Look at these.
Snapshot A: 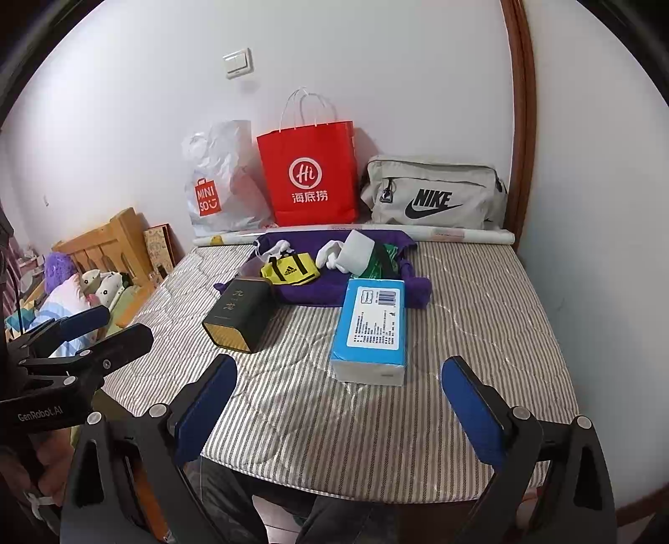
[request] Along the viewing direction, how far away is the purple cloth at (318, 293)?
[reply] 0.439 m
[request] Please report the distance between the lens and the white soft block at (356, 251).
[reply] 0.453 m
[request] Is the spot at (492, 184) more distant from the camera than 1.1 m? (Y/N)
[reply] N
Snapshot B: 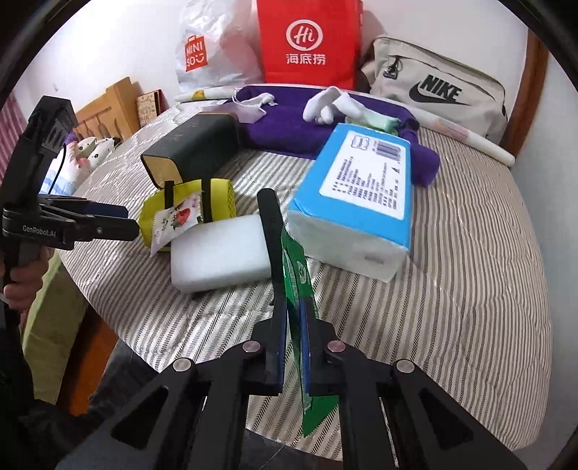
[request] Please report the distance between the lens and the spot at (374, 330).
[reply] 0.159 m
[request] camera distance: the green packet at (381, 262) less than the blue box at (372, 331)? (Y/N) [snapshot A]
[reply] N
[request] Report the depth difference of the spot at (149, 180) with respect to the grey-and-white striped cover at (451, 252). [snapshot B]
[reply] 0.085 m
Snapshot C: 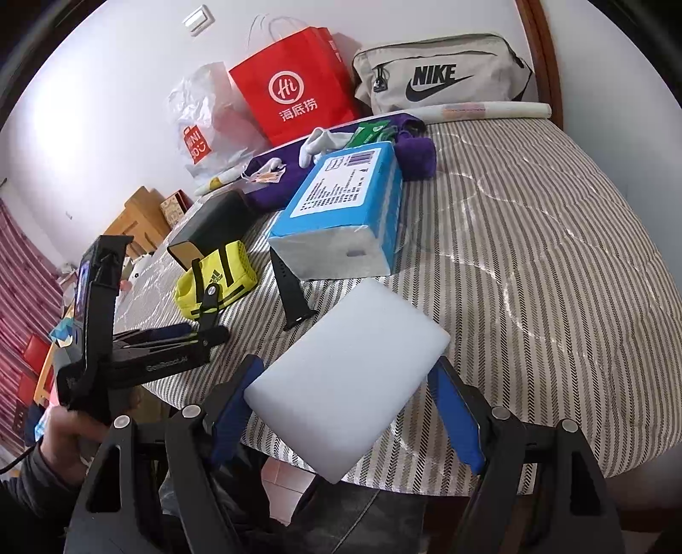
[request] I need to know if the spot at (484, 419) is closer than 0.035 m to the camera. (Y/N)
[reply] N
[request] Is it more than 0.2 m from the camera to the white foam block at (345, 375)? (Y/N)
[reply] N
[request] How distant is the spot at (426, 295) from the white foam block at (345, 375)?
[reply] 0.112 m
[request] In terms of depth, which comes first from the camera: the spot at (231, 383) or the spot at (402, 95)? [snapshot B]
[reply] the spot at (231, 383)
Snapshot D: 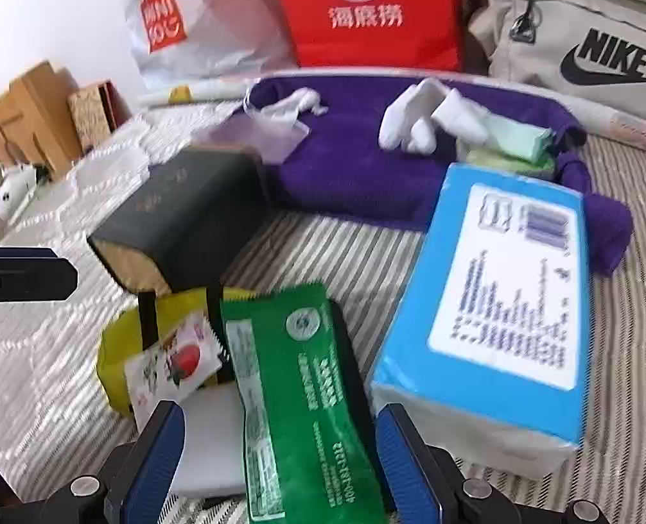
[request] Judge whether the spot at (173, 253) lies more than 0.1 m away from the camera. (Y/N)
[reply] Y
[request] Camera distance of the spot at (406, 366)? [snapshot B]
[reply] 0.064 m
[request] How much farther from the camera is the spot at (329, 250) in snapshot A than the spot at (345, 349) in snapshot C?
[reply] 0.390 m
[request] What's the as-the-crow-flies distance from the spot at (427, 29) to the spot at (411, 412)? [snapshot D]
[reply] 0.459 m
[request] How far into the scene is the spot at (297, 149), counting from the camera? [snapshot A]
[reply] 0.561 m
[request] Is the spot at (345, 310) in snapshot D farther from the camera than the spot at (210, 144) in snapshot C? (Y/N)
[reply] N
